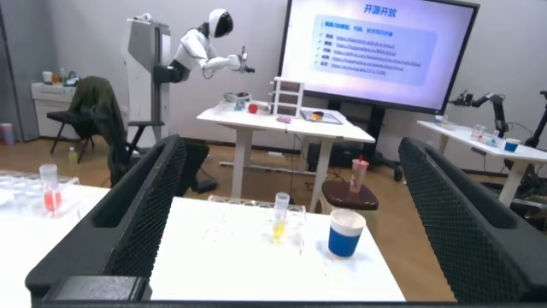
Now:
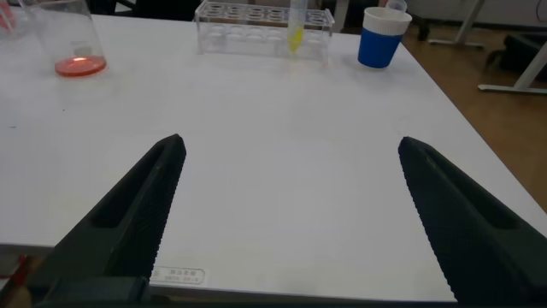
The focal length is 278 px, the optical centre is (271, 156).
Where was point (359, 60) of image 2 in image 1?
[329, 248]
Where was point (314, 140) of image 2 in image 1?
out of view
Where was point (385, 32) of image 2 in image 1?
[346, 234]
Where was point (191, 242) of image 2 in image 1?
out of view
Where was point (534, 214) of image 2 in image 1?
out of view
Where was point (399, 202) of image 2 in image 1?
out of view
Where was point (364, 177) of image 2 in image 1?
out of view
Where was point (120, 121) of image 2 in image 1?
out of view
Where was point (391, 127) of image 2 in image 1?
out of view
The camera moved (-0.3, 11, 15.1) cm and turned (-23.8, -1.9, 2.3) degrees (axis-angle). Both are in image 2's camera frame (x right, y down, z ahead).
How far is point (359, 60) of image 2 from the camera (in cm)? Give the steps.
In image 1: (329, 248)
Lens distortion: small
Without the rotation = (329, 248) rotated by (23.8, 1.9, -2.3) degrees = (337, 127)
Parallax in y = 127 - 60 = 67 px
Pixels from centre = 127 - 156 = -29 px
Depth = (focal length * move down - pixels from centre * move ahead) / parallax = (278 * 11 - (-29) * 15.1) / 67 = (3058 - (-437.9)) / 67 = 3495.9 / 67 = 52.2 cm
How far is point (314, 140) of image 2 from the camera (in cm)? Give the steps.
In image 1: out of view, so can't triangulate
Depth ≈ 35.1 cm
